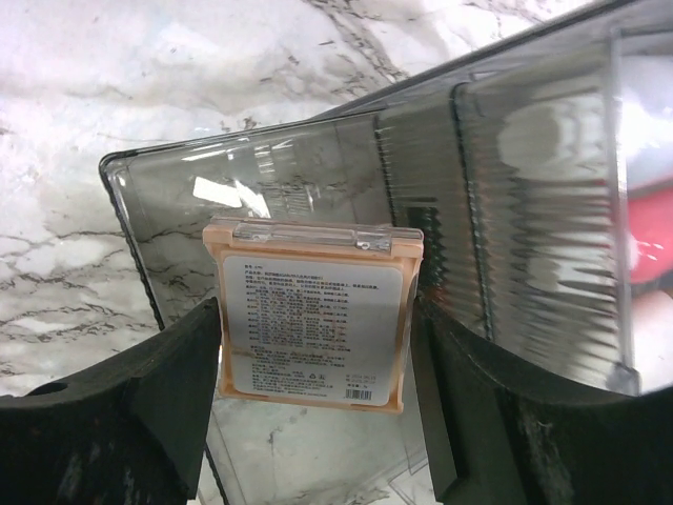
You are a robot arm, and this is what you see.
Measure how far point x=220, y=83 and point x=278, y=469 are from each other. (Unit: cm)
21.9 cm.

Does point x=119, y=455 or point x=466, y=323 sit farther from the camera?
Point x=466, y=323.

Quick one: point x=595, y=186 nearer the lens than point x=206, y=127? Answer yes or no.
Yes.

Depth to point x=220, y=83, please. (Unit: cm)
20.4 cm.

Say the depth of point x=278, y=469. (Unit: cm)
24.6 cm.

